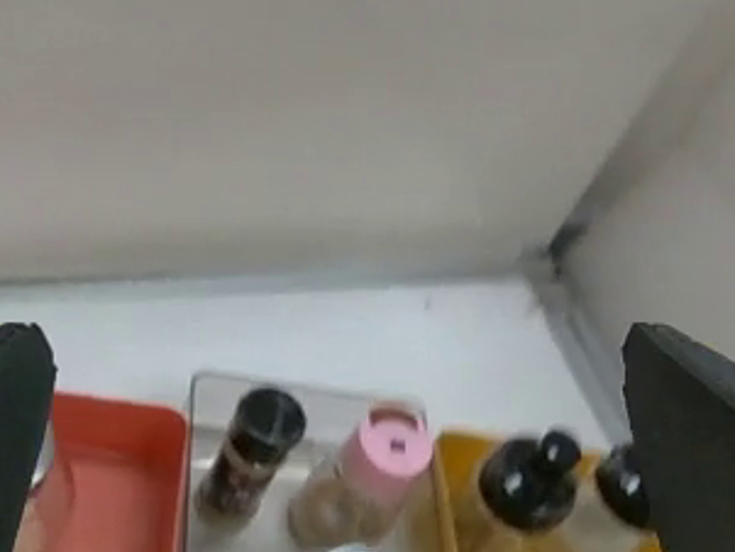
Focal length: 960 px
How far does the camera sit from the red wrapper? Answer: can't see any red wrapper
Find the black-lidded dark jar. Give the pixel, then the depth in cm. Answer: (250, 453), 54.1 cm
pink-lidded jar visible? Answer: yes
